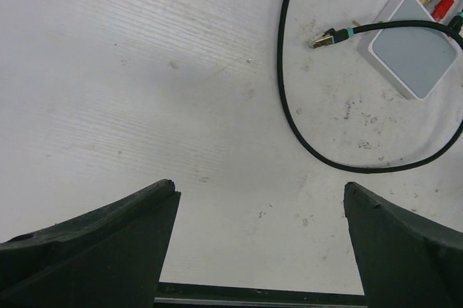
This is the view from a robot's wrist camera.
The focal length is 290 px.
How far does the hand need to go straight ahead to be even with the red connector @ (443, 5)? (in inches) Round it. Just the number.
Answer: 9
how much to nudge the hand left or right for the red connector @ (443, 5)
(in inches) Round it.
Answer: 8 to the right
